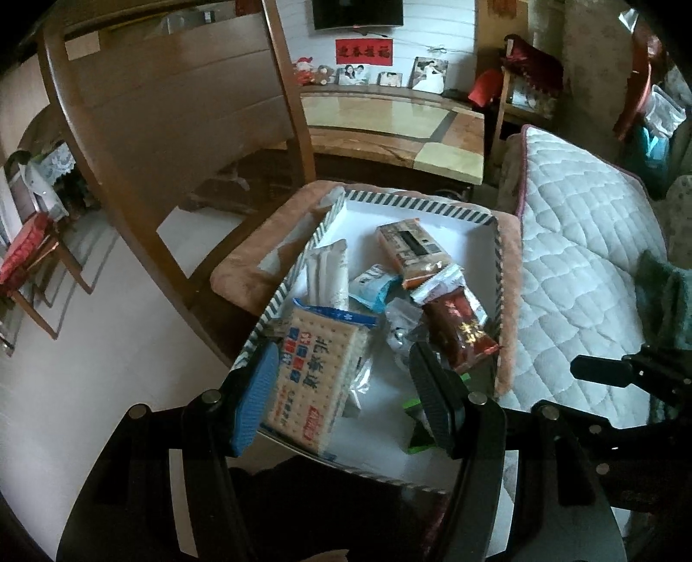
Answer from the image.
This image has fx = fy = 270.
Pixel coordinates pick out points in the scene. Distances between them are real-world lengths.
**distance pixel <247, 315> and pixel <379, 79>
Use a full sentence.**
In the real scene, pixel <247, 315> and pixel <379, 79> are separated by 212.3 centimeters, point to point.

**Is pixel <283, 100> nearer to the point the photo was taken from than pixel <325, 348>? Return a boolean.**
false

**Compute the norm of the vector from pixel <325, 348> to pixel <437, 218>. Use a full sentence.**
The actual distance between pixel <325, 348> and pixel <437, 218> is close to 25.9 centimeters.

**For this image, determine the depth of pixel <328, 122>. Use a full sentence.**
The scene depth at pixel <328, 122> is 77.1 centimeters.

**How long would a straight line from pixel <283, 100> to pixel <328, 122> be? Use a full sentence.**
distance from pixel <283, 100> to pixel <328, 122> is roughly 46.9 centimeters

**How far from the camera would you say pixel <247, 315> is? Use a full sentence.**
From where the picture was taken, pixel <247, 315> is about 30.3 centimeters away.

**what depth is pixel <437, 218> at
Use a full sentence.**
Looking through the camera, pixel <437, 218> is about 35.0 centimeters away.

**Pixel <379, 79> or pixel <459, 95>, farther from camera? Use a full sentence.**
Looking at pixel <379, 79> and pixel <459, 95>, the one further back is pixel <379, 79>.

